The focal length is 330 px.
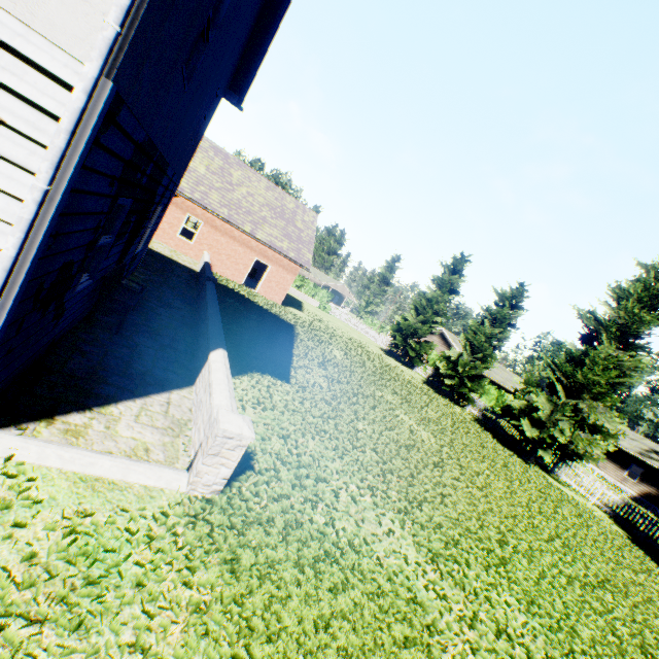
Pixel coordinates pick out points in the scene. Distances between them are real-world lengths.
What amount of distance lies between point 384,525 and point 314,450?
6.21 ft

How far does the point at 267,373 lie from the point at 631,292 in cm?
2079

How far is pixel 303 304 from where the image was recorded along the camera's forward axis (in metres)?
34.9

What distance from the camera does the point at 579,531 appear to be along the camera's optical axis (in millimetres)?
11727

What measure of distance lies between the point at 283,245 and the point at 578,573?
21736 millimetres

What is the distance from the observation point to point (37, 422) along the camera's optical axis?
3.72 metres

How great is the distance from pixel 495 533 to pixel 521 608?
2.28m

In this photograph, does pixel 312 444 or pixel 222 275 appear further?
pixel 222 275

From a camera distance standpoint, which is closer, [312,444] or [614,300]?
[312,444]

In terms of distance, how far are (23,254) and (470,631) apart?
6749 mm

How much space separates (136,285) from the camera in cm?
1012

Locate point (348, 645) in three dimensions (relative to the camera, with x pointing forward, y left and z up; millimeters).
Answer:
(3334, -193, -3193)

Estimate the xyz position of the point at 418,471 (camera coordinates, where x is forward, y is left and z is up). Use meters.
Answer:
(8.77, -2.37, -3.77)

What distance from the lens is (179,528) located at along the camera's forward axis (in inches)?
137

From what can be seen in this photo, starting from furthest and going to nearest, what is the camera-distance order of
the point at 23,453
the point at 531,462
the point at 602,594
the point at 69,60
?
the point at 531,462 → the point at 602,594 → the point at 23,453 → the point at 69,60

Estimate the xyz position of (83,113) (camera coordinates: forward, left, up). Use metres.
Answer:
(2.56, 1.91, 1.68)

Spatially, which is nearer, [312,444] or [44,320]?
[44,320]

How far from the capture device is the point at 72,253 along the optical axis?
3.84 m

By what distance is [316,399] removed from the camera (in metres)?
9.77

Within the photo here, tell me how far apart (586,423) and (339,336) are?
16.4 metres

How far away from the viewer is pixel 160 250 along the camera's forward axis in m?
17.8

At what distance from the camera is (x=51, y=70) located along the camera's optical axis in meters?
2.49

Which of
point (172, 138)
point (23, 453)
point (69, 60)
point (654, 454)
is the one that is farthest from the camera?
point (654, 454)
